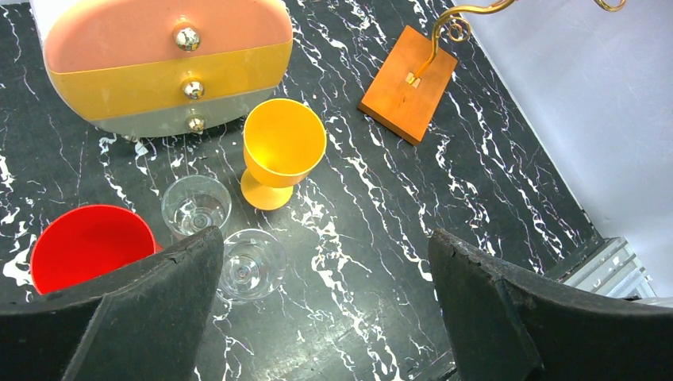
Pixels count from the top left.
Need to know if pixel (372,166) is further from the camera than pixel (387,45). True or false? False
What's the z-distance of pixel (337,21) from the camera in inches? 24.4 in or so.
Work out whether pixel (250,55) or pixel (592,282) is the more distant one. Pixel (592,282) is further away.
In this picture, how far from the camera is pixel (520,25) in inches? It's about 26.7 in away.
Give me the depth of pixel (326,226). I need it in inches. That's 19.8 in.
